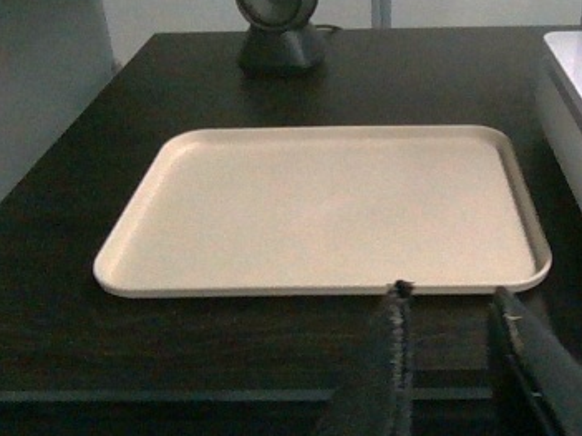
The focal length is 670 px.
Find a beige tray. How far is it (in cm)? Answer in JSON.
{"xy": [294, 211], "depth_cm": 50.7}
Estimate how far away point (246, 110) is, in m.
0.667
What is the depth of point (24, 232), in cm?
48.9
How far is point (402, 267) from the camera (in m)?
0.441
